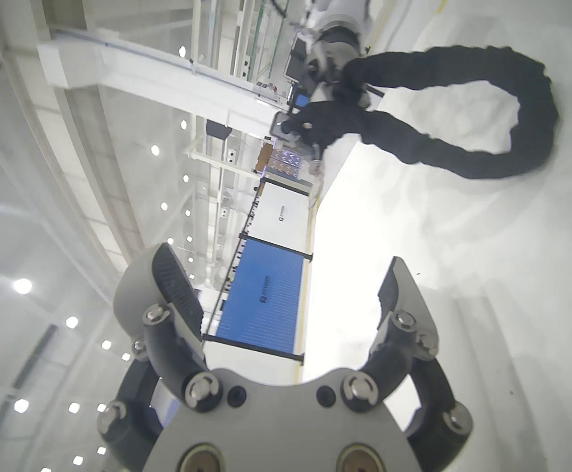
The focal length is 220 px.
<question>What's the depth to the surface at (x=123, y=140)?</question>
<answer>440.2 cm.</answer>
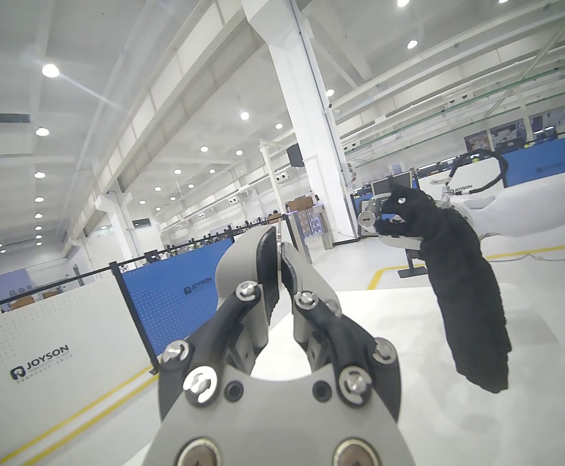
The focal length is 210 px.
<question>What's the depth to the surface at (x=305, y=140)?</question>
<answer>447.6 cm.</answer>
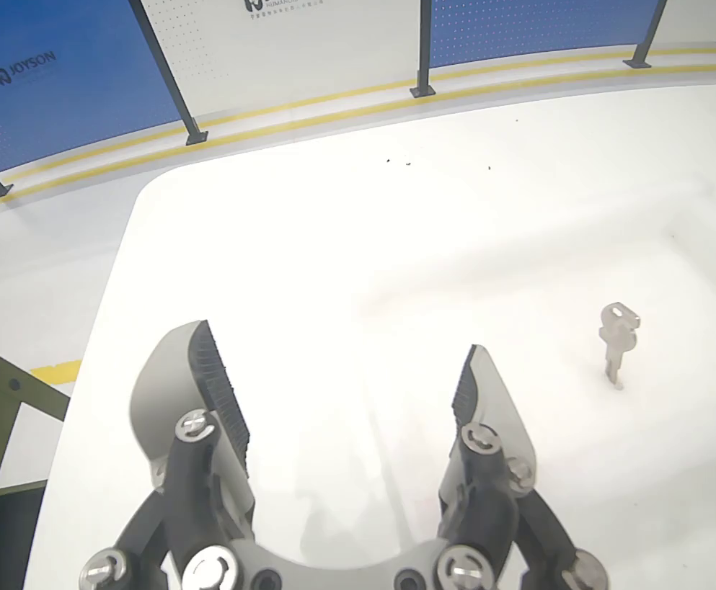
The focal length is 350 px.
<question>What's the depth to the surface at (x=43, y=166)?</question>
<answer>228.5 cm.</answer>
